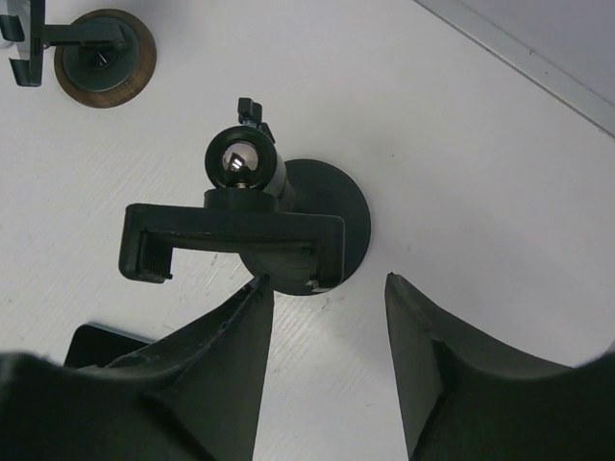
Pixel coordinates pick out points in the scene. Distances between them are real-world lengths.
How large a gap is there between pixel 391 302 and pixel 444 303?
0.23 m

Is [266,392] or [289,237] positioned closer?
[289,237]

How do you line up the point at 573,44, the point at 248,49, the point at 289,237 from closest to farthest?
the point at 289,237
the point at 573,44
the point at 248,49

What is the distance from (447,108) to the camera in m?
0.36

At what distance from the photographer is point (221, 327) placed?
0.10 metres

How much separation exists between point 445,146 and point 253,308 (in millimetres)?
295

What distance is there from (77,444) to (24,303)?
1.345 feet

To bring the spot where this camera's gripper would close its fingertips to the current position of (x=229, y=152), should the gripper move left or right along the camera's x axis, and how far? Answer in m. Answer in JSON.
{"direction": "left", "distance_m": 0.038}

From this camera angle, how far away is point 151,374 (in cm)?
6.5

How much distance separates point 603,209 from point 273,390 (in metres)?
0.32

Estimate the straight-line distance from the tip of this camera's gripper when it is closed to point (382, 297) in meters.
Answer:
0.21

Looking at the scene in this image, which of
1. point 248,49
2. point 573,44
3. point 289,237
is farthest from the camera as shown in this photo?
point 248,49

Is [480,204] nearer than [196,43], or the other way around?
[480,204]

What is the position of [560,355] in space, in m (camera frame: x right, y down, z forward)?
(0.207, 0.103, 0.323)

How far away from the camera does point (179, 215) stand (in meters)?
0.14

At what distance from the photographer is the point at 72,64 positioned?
0.39 m

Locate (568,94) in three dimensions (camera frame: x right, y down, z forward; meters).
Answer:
(0.234, -0.122, 0.356)

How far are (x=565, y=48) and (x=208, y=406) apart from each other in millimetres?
391

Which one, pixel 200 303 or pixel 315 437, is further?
pixel 200 303

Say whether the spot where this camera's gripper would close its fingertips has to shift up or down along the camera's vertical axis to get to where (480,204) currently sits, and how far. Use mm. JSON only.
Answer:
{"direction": "up", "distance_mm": 42}

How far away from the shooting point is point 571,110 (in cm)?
34.3

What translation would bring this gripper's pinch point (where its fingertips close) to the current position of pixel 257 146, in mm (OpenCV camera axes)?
(-28, -52, 14)

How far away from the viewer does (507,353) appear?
0.07 metres

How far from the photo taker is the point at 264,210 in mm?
161

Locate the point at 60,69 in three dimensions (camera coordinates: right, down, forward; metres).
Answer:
(-0.226, -0.148, 0.393)

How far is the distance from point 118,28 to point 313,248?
33.3cm

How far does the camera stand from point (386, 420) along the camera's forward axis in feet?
1.09
